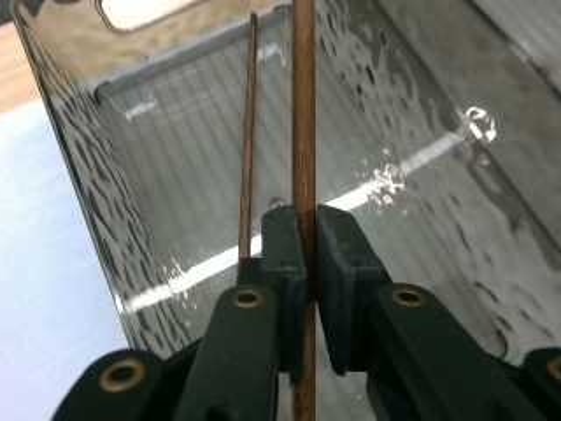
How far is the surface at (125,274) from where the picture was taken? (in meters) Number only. 0.154
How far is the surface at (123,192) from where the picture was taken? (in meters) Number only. 0.212
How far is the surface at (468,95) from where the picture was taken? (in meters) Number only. 0.197
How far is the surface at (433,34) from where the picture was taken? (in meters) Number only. 0.193
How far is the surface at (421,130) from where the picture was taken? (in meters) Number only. 0.223
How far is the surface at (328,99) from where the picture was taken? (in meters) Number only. 0.242
